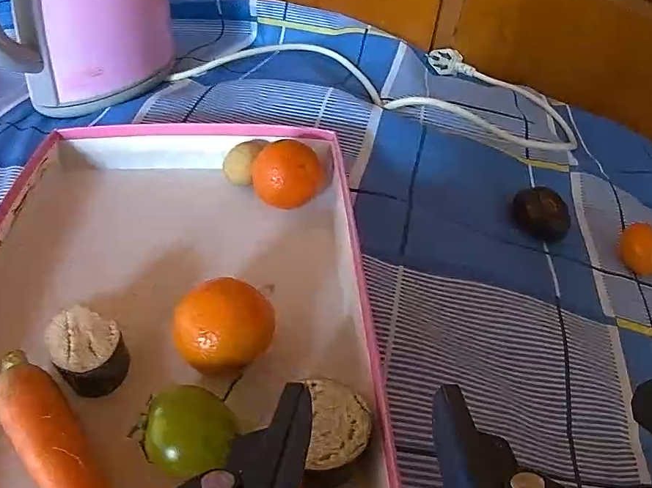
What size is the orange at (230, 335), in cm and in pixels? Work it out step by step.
Physical size ≈ 3.4 cm
Edge pixels: (194, 289), (251, 361)
Size in pixels = √((251 − 194)² + (361 − 289)²) = 92 px
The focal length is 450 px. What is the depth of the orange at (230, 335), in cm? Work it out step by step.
Depth = focal length × physical size ÷ size in pixels = 450 × 3.4 ÷ 92 = 16.6 cm
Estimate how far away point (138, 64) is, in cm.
30.5
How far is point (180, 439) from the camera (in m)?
0.130
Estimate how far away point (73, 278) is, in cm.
19.2
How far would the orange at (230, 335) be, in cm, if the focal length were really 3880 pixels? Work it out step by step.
Depth = focal length × physical size ÷ size in pixels = 3880 × 3.4 ÷ 92 = 143.4 cm
